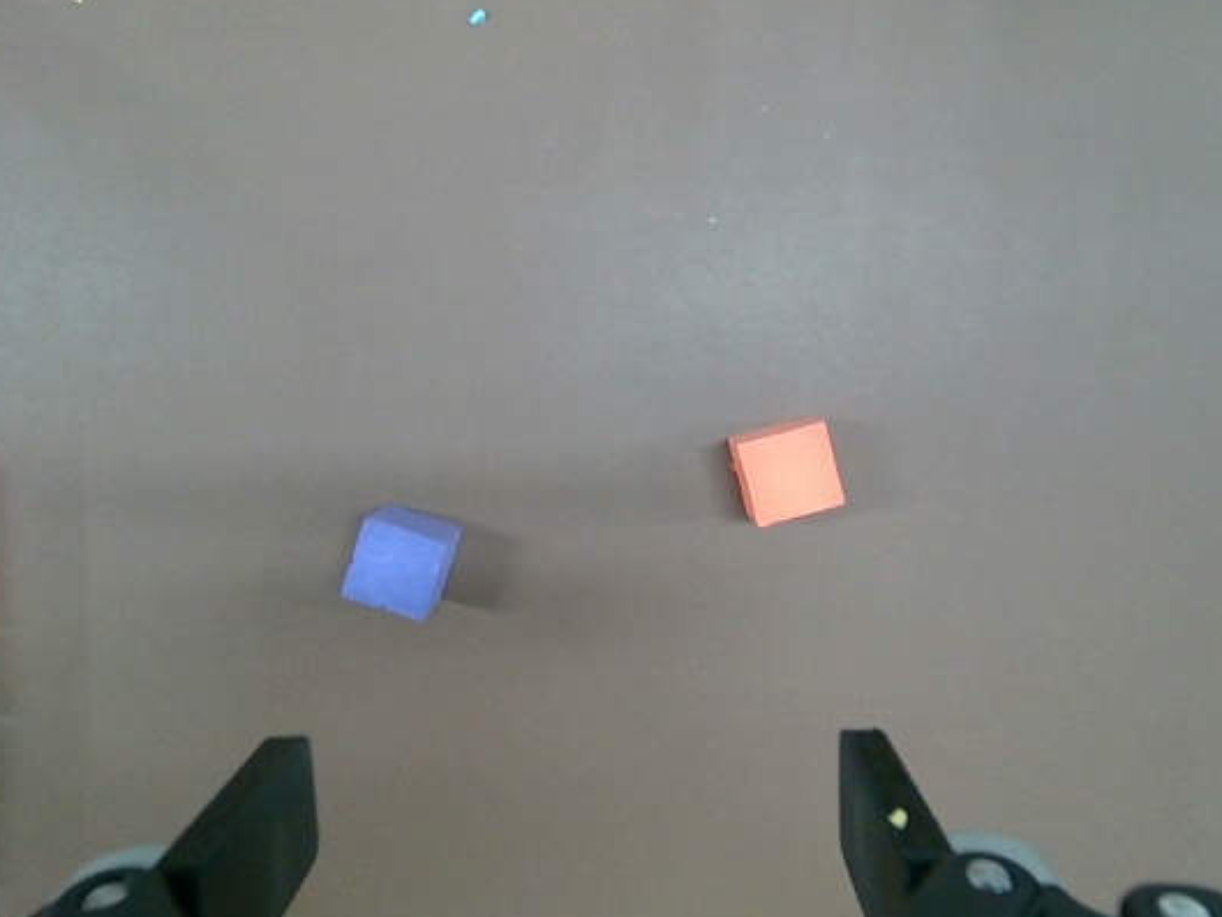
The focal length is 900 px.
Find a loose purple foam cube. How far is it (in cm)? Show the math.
Location: (400, 562)
Opposite edges: (387, 610), (418, 510)
Apparent size = √((418 - 387)² + (610 - 510)²) = 105 px
Actual size ≈ 7.3 cm
Depth = focal length × actual size / apparent size = 900 × 7.3 / 105 = 62.6 cm
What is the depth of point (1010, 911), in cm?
9.8
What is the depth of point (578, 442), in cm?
66.3
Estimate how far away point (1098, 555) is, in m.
0.666
